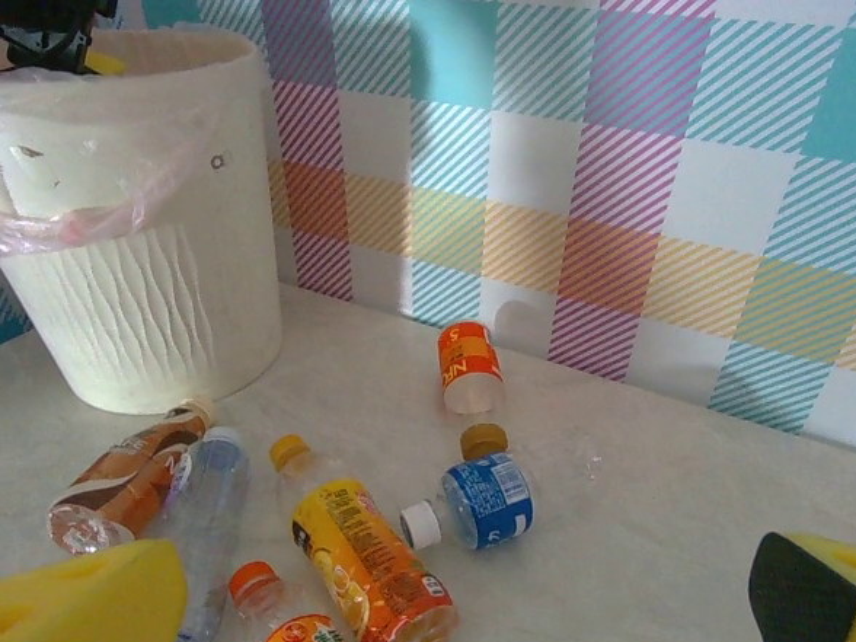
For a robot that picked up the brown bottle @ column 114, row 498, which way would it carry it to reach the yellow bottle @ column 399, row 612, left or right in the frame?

right

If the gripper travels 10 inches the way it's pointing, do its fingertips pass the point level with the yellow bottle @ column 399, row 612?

yep

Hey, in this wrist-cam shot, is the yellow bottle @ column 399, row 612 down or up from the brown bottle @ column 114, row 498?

down

